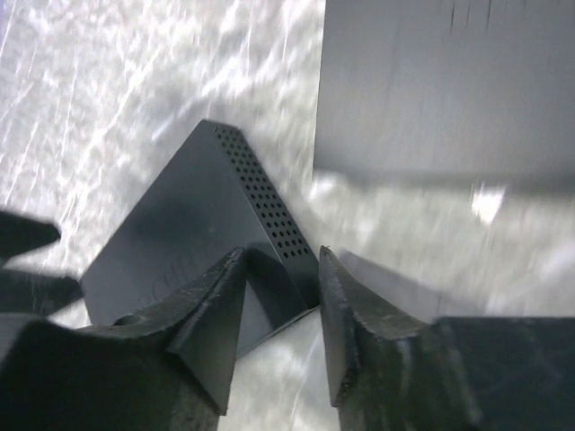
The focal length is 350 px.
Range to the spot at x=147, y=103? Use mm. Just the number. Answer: 231
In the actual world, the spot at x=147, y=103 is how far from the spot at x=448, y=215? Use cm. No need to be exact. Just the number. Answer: 20
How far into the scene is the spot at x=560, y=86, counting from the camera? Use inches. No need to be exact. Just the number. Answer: 4
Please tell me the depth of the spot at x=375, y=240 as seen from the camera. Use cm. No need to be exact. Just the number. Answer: 14
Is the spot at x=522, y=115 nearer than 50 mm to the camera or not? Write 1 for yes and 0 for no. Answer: 0
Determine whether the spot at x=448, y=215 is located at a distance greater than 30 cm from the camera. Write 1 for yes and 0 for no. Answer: 0
